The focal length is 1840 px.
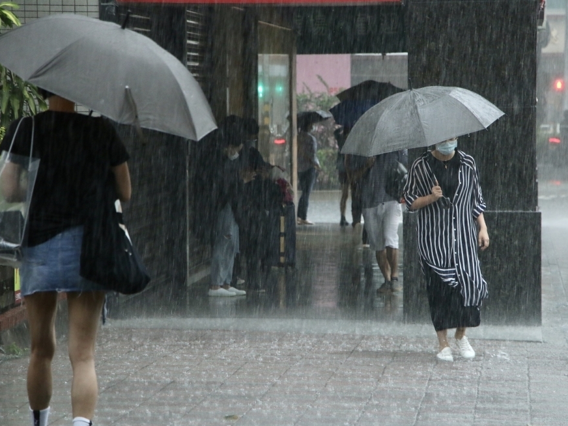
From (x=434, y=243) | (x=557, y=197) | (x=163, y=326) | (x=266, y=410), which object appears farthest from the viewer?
(x=557, y=197)

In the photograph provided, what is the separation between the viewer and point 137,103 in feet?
26.4

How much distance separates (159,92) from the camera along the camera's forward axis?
8231mm

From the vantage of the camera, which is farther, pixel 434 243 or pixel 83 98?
pixel 434 243

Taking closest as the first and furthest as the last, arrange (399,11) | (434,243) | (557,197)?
(434,243) < (399,11) < (557,197)

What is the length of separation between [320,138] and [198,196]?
33582 millimetres

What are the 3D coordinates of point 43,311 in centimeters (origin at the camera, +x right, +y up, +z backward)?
(-109, -44, -831)

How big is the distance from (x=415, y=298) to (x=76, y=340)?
25.2 feet

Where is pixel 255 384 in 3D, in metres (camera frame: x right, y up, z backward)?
(-0.18, -1.11, -11.92)

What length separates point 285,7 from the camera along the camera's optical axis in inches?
924

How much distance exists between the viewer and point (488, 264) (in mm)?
15277

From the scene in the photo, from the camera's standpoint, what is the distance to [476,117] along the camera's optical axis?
41.4ft

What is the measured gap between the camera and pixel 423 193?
1351cm

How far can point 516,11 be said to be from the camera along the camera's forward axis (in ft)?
48.7

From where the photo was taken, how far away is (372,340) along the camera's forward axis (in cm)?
1484

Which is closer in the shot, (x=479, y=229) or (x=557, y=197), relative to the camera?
(x=479, y=229)

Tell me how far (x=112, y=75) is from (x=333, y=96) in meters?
47.8

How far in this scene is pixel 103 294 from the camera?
834 centimetres

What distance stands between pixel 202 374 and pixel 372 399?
1.70 m

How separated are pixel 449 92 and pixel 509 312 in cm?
265

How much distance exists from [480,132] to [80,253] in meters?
7.62

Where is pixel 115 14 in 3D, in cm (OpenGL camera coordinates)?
(-147, 173, -1600)

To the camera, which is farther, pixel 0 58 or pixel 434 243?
pixel 434 243
